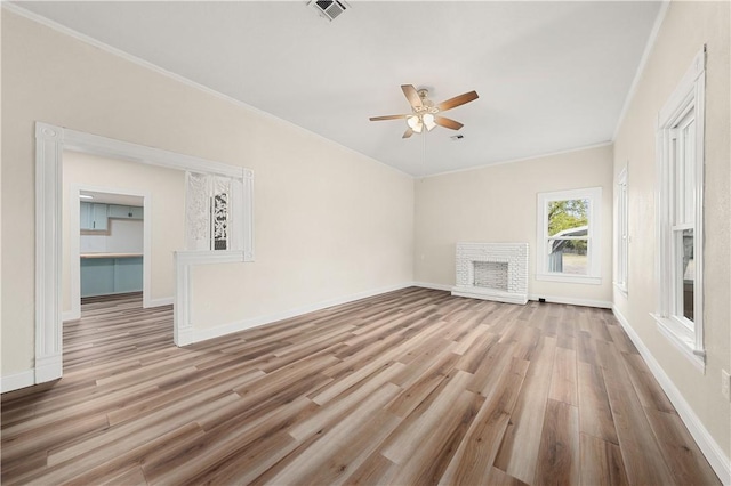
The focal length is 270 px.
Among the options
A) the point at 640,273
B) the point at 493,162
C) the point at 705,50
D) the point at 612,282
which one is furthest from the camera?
the point at 493,162

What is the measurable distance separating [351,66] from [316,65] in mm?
337

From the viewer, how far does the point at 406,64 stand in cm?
258

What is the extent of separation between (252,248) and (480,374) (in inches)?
116

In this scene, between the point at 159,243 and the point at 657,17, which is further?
the point at 159,243

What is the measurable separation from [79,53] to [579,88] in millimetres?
4881

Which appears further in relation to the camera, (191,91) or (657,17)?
(191,91)

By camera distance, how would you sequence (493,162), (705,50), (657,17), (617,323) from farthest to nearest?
(493,162) > (617,323) > (657,17) > (705,50)

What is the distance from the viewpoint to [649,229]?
2406 mm

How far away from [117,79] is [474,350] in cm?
437

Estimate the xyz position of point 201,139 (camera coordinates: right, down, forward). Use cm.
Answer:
(-189, -119, 308)

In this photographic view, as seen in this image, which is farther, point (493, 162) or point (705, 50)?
point (493, 162)

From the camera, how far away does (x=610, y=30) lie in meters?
2.16

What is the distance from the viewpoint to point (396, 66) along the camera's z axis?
8.56 ft

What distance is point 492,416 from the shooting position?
1731 mm

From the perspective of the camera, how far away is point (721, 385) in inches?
50.3

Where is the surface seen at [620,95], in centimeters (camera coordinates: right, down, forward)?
(295, -171, 309)

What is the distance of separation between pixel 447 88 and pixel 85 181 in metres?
5.63

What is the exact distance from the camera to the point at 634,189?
2930 millimetres

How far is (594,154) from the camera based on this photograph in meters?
4.67

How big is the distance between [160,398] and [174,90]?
2960 millimetres

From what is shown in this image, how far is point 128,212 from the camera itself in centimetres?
689

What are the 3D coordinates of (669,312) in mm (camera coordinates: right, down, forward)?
(2334, 530, 2049)
